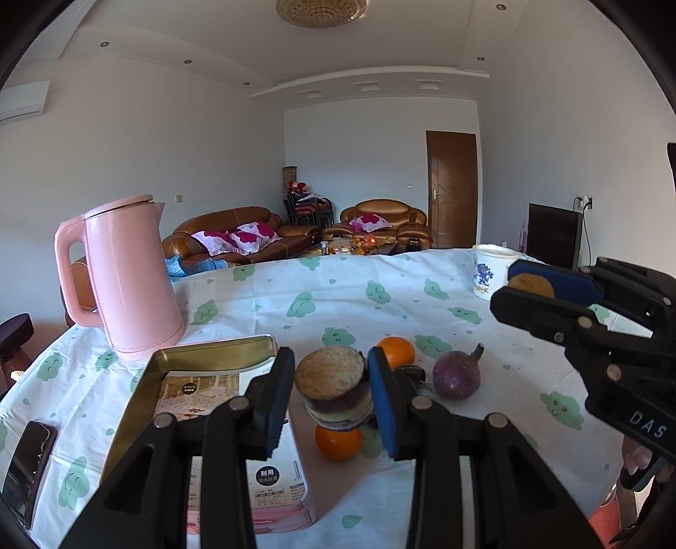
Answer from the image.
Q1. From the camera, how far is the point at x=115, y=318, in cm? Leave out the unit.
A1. 27.4

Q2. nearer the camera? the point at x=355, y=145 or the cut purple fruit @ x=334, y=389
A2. cut purple fruit @ x=334, y=389

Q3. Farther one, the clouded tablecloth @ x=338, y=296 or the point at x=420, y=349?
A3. clouded tablecloth @ x=338, y=296

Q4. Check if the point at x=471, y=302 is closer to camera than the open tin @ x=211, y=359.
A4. Nope

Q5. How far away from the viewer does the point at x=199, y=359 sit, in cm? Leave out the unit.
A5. 26.8

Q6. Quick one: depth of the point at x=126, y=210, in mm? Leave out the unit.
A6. 250

